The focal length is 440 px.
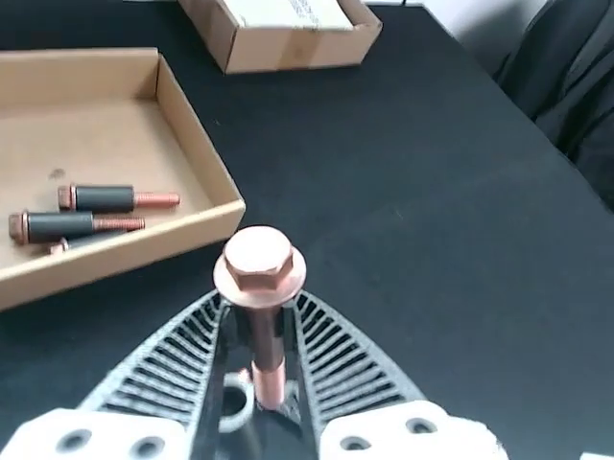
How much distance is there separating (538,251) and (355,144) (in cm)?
22.7

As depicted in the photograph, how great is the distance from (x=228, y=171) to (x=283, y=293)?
0.248m

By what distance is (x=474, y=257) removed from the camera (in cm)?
41.6

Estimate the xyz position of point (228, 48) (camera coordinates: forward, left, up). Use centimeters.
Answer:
(38.1, 6.1, 15.2)

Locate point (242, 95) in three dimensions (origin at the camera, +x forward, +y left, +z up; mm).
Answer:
(404, 53, 118)

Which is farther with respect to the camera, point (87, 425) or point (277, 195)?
point (277, 195)

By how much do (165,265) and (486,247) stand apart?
31.0 centimetres

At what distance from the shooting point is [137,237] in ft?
0.776

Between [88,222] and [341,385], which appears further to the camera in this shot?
[88,222]

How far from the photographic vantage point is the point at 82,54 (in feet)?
0.952

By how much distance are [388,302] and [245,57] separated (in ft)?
0.824

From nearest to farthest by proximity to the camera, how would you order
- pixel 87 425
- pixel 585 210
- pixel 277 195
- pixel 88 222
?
pixel 87 425 → pixel 88 222 → pixel 277 195 → pixel 585 210

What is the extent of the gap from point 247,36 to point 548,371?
15.19 inches

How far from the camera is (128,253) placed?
0.245 metres

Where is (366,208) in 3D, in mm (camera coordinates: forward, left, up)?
(394, -60, 12)

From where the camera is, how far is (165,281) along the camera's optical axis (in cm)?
28.0

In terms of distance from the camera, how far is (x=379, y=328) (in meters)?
0.326

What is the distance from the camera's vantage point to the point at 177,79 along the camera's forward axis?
378mm

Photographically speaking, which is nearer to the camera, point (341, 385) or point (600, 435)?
point (341, 385)

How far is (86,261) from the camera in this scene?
0.747 ft

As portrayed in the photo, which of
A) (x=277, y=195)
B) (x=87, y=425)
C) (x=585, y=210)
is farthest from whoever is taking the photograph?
(x=585, y=210)

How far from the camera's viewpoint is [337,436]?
7.2 cm

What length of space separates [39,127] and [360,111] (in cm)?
30.5
